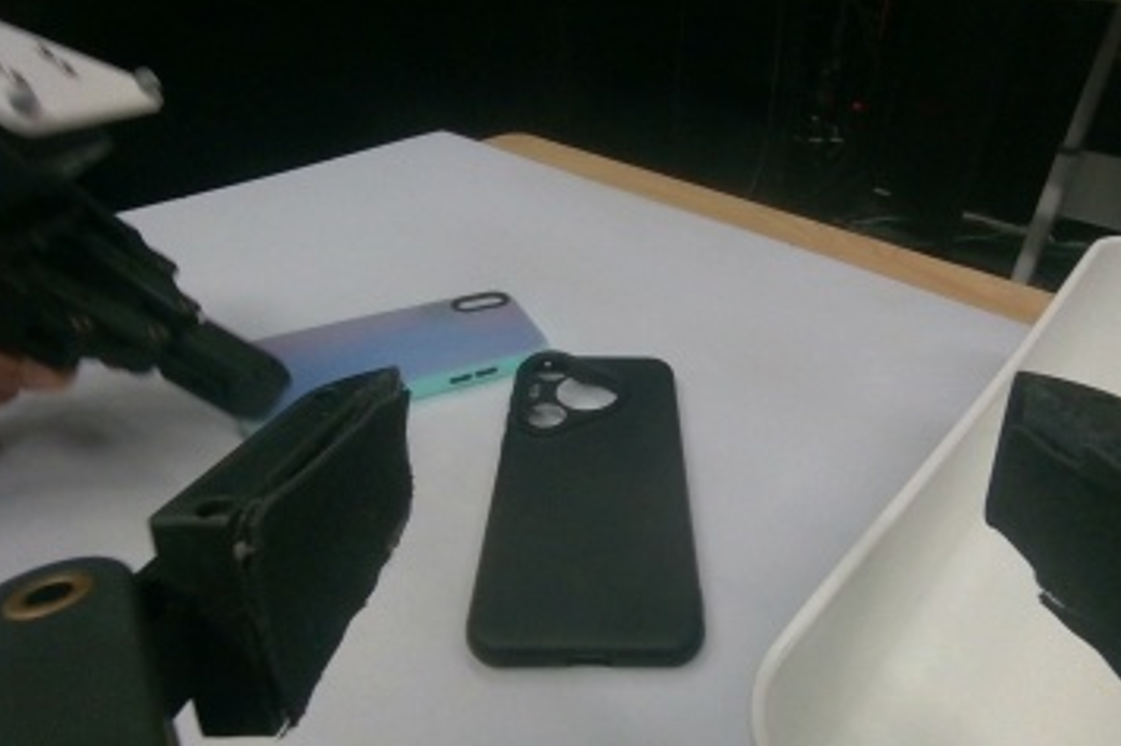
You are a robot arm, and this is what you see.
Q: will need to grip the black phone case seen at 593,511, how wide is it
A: 3 inches
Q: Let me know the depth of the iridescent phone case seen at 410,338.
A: 15 inches
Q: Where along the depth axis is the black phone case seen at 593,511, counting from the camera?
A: 10 inches
